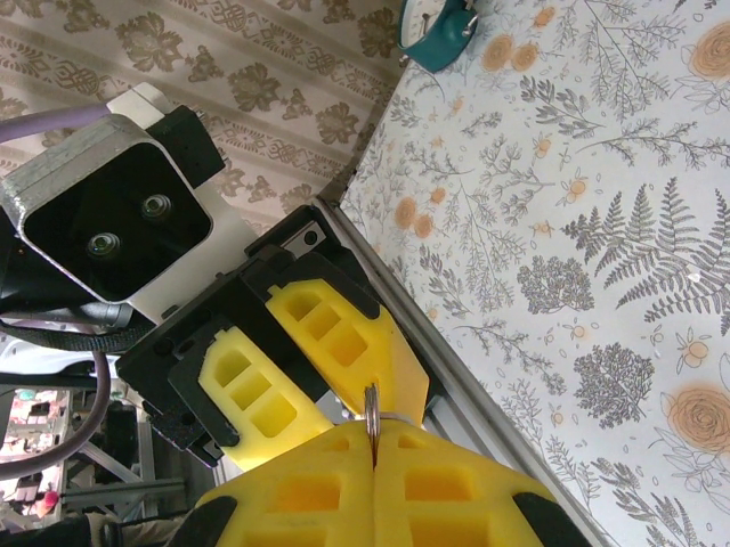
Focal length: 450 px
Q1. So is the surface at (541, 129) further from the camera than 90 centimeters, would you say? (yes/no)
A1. No

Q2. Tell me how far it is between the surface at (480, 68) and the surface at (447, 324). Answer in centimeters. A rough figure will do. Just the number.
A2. 28

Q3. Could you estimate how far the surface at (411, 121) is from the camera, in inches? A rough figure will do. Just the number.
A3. 23

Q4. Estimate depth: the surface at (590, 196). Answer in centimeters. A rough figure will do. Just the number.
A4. 37

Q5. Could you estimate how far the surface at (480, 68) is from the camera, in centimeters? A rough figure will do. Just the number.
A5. 49

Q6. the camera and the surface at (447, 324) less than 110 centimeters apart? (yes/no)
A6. Yes

